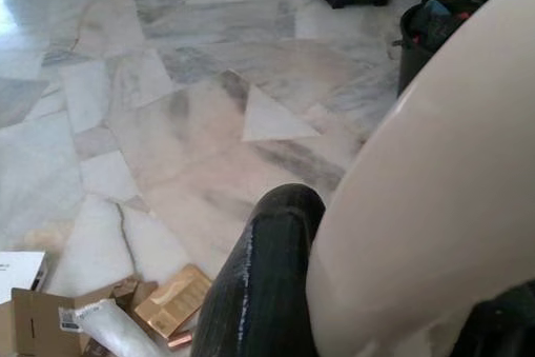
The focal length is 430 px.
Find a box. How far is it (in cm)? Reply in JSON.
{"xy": [170, 305], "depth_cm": 81.6}
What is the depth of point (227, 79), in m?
1.307
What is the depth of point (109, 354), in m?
0.776
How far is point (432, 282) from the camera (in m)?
0.087
